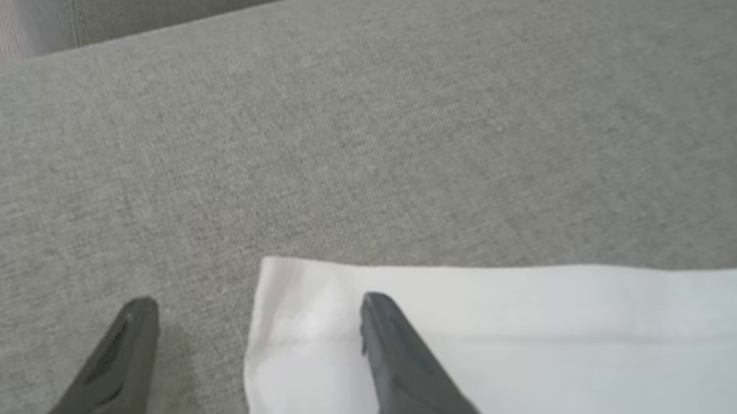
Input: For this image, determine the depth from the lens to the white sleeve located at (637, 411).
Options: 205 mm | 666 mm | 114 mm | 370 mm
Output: 114 mm
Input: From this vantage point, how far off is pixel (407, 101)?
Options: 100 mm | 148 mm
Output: 148 mm
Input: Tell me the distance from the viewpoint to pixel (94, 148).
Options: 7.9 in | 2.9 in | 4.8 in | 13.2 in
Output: 4.8 in
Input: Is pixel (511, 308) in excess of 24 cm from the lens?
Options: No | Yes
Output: No
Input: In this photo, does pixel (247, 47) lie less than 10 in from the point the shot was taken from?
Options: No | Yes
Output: Yes
